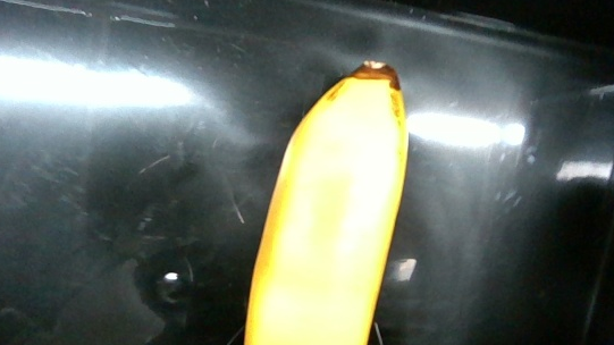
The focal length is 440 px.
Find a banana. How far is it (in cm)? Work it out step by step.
Position in the image: (337, 193)
Edges: (258, 251), (381, 275)
Span in the image = sqrt((381 - 258)^2 + (275 - 251)^2) = 125 px
True span: about 3.4 cm
Distance = focal length * true span / span in the image = 440 * 3.4 / 125 = 12.0 cm
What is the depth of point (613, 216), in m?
0.160
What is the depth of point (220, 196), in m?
0.153
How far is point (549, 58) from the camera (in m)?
0.154
